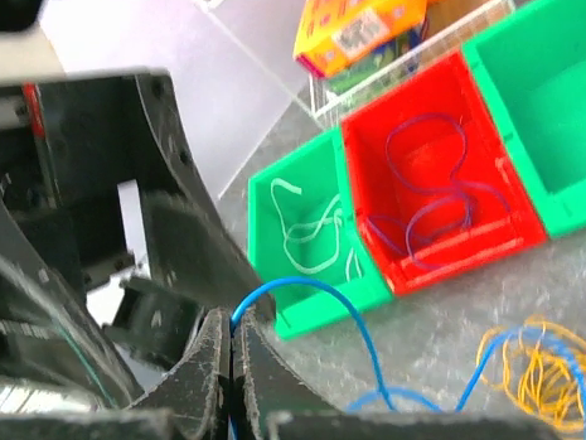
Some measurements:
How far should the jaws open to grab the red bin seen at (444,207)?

Somewhere near 4.7 inches.

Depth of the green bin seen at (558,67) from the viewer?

Approximately 16.5 inches.

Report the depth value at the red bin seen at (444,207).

The depth is 17.5 inches.

